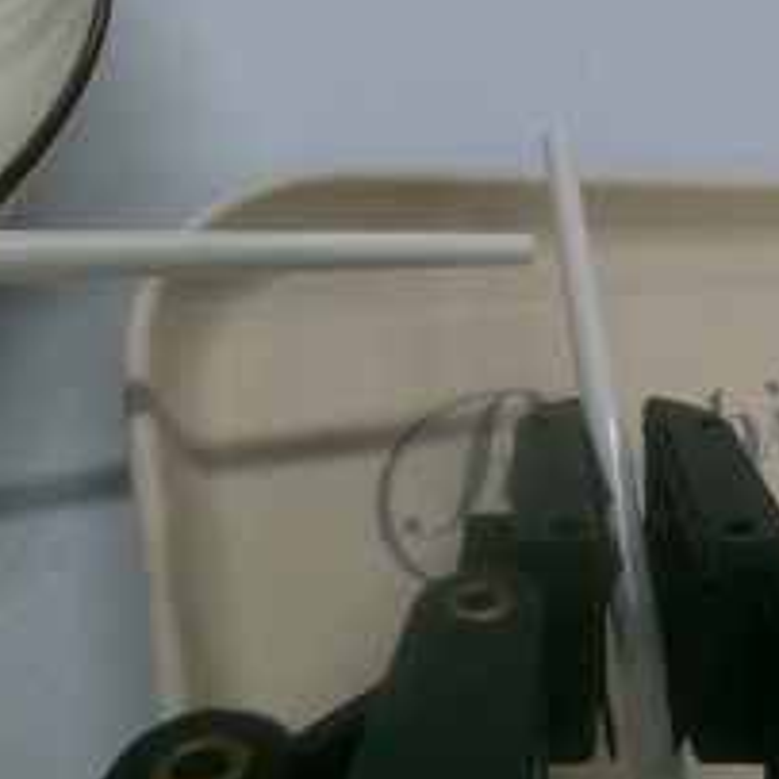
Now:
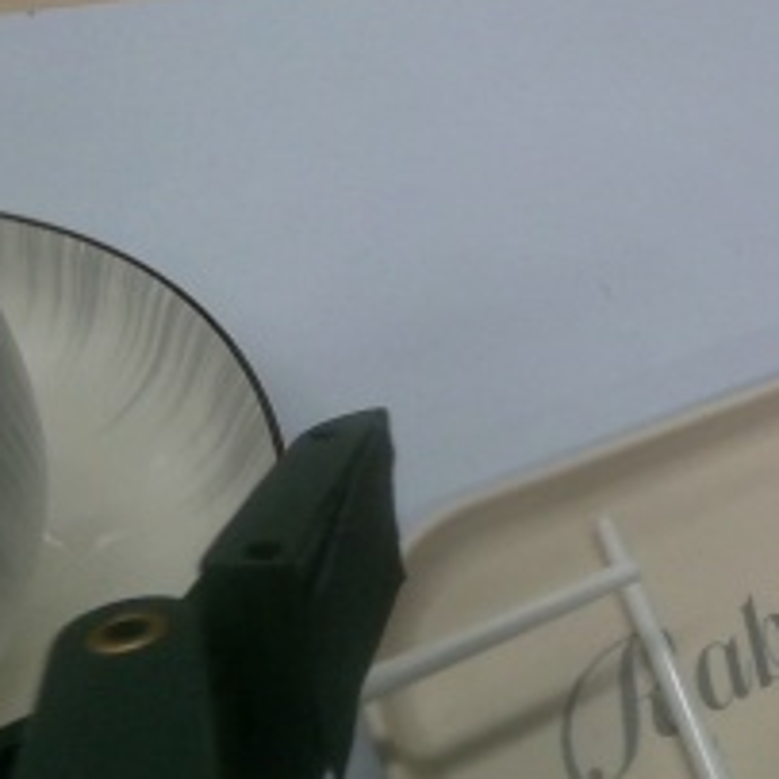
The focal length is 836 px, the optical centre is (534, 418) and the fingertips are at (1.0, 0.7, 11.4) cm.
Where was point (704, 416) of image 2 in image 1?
[659, 187]
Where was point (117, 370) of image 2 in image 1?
out of view
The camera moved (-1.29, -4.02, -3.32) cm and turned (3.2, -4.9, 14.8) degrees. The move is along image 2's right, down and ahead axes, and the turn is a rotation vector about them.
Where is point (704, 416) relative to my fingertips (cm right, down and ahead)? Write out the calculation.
In image 1: (659, 187)
Lens distortion: small
With the camera's turn undone = (659, 187) rotated by (-3.2, 4.9, -14.8) degrees = (672, 200)
Disparity in y = 200 - 416 = -216 px
Pixels from centre = 200 - 418 = -218 px
Depth = (focal length * move down - pixels from centre * move ahead) / disparity = (836 * (-4.02) - (-218) * (-3.32)) / (-216) = (-3360.72 - 723.76) / (-216) = -4084.48 / (-216) = 18.9 cm
Right of the camera = (x - centre x) * depth / focal length = (704 - 534) * 18.9 / 836 = 3.8 cm
Down from the camera = (y - centre y) * depth / focal length = (416 - 418) * 18.9 / 836 = 0.0 cm
From the fingertips = (right, down, depth) - fingertips = (3.8, 0.0, 18.9) - (1.0, 0.7, 11.4) = (2.8, -0.7, 7.5) cm
Would the fingertips close on that exact spot? no
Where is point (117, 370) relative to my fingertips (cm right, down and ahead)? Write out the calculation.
In image 1: out of view, so can't triangulate
Depth by eye ~ 17.7 cm
Right of the camera = (x - centre x) * depth / focal length = (117 - 534) * 17.7 / 836 = -8.8 cm
Down from the camera = (y - centre y) * depth / focal length = (370 - 418) * 17.7 / 836 = -1.0 cm
From the fingertips = (right, down, depth) - fingertips = (-8.8, -1.0, 17.7) - (1.0, 0.7, 11.4) = (-9.8, -1.7, 6.3) cm
Would the fingertips close on that exact spot? no
